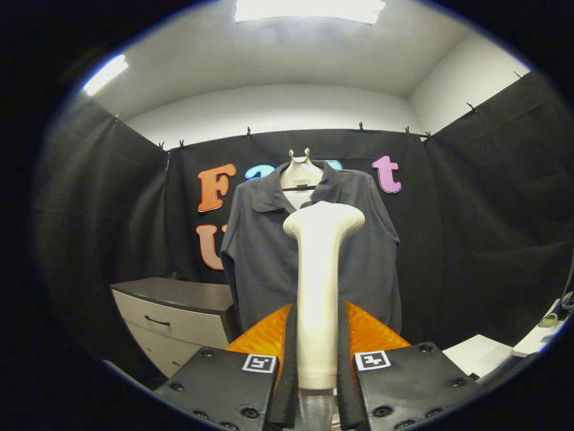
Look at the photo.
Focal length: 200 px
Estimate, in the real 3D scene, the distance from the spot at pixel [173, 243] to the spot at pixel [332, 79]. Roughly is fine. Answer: Estimated: 2.4m.
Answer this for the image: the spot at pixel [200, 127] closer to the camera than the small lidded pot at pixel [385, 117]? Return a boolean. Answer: I can't see the small lidded pot here.
